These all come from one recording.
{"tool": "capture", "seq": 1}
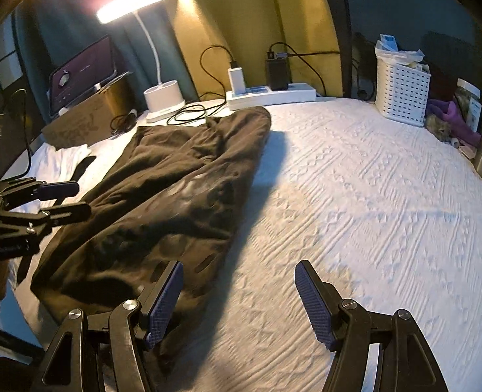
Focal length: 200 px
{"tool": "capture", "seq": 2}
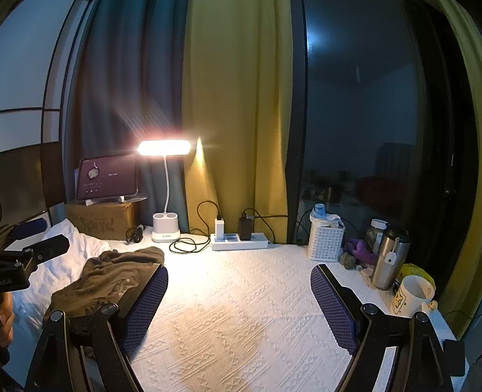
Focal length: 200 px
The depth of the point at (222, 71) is 51.5 centimetres.
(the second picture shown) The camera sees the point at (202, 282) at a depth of 47.2 centimetres.
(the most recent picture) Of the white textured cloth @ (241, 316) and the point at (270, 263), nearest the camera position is the white textured cloth @ (241, 316).
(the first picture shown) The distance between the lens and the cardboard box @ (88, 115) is 38.0 centimetres.
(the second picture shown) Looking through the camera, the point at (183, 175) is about 65.8 centimetres away.
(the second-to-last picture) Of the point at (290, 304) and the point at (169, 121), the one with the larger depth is the point at (169, 121).
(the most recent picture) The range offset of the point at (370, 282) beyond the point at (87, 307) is 15.7 centimetres.
